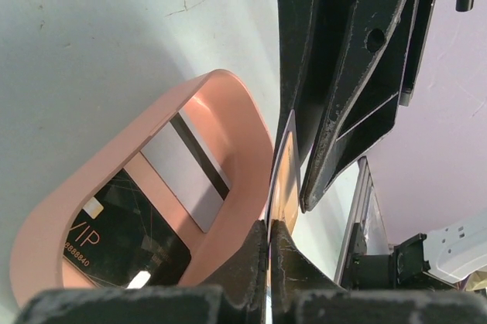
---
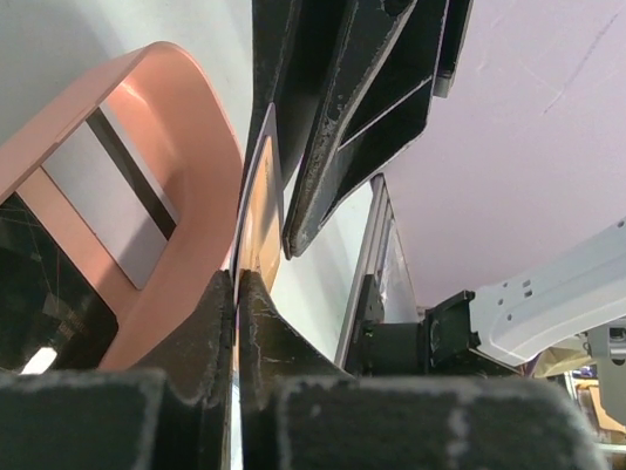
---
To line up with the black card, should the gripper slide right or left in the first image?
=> Left
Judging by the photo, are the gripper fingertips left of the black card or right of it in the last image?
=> Right
